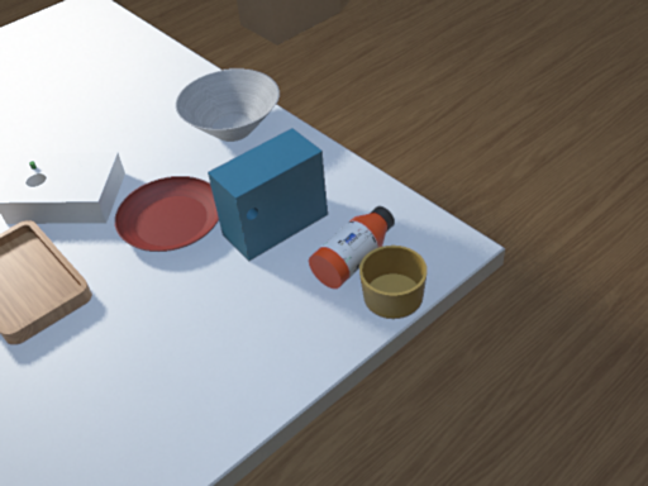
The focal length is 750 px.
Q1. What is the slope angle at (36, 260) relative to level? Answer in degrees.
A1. 0

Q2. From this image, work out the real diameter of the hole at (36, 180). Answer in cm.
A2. 2.6

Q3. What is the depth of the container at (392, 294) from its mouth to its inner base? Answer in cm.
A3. 4.0

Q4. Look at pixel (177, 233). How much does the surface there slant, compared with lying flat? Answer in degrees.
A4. 0

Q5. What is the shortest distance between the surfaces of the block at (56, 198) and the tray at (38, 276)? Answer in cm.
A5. 1.5

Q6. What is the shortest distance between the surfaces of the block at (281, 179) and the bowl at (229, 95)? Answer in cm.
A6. 9.7

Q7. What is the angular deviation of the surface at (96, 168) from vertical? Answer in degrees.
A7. 90

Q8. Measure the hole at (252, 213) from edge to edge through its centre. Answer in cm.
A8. 1.5

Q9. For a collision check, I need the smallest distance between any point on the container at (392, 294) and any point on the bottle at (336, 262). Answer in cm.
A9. 1.0

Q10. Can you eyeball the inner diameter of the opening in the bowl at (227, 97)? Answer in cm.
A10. 13.6

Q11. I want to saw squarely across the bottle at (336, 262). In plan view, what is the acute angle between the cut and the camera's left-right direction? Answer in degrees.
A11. 45

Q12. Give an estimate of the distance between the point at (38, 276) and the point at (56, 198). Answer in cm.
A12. 10.5

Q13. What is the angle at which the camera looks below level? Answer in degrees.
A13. 46

